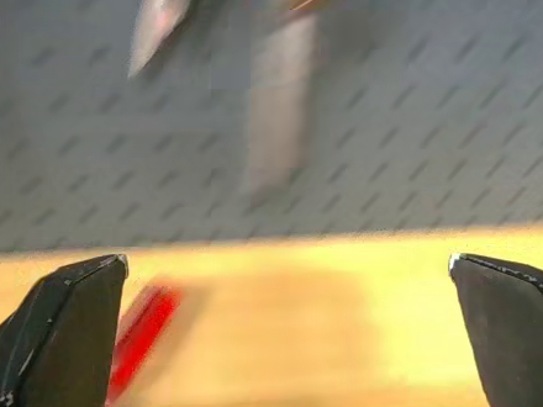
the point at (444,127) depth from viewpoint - 0.27 m
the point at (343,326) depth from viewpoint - 0.27 m
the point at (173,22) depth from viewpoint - 0.20 m
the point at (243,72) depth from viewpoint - 0.23 m
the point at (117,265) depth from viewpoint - 0.10 m
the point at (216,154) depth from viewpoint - 0.26 m
